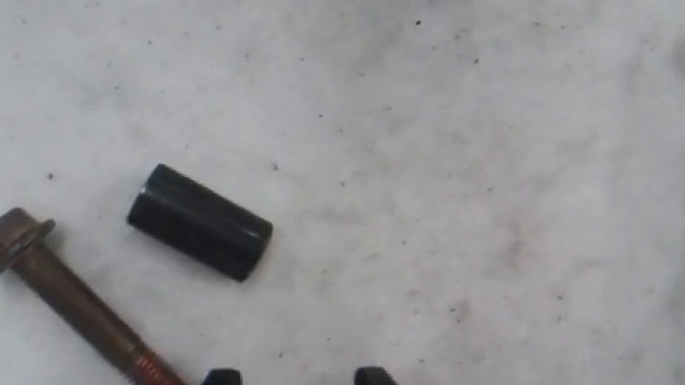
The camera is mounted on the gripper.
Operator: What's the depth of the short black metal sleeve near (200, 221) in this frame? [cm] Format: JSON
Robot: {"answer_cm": 15}
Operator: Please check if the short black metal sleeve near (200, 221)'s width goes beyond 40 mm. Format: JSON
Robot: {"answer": false}
